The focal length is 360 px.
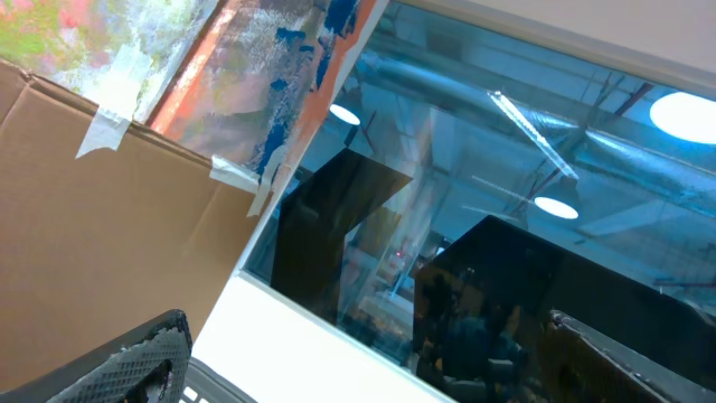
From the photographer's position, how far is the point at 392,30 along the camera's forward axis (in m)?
1.03

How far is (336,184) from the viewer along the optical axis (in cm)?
99.1

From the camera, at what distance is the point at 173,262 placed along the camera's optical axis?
728 millimetres

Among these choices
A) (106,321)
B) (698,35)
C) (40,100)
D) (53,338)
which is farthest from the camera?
(698,35)

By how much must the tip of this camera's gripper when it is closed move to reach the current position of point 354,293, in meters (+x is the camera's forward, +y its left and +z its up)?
(0.830, 0.017, -0.200)

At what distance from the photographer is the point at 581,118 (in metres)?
0.90

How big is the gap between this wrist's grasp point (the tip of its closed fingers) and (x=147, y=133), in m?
0.58

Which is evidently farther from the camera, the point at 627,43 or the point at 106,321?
the point at 627,43

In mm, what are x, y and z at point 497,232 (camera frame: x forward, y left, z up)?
(888, -333, -74)

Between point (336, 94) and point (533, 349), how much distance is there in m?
0.82

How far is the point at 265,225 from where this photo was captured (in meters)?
1.00

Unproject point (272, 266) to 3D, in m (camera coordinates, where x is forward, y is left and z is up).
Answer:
(0.978, 0.239, -0.175)

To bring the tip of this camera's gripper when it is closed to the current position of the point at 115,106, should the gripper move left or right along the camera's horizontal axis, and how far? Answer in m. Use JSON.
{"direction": "left", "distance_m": 0.337}

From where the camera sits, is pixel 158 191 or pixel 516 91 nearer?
pixel 158 191

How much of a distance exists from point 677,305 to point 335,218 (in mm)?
810

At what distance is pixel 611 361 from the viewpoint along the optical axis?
0.217 feet

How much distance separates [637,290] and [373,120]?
0.75 m

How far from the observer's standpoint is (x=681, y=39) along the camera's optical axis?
0.85m

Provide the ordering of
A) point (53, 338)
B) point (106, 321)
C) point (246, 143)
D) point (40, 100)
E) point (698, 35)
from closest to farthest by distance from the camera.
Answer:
point (40, 100)
point (53, 338)
point (106, 321)
point (246, 143)
point (698, 35)

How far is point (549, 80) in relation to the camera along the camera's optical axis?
3.049 feet

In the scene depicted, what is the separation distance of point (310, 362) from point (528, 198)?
66.4 centimetres

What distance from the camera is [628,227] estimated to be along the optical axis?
84.0 centimetres

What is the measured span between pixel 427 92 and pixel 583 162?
42.6 cm

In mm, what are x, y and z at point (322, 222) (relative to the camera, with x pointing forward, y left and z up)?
(979, 103, -54)

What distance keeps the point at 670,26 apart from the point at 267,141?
0.99 m

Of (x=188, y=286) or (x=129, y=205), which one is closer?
(x=129, y=205)

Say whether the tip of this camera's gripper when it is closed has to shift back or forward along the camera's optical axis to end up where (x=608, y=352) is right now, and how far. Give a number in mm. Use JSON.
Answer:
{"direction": "back", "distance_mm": 27}
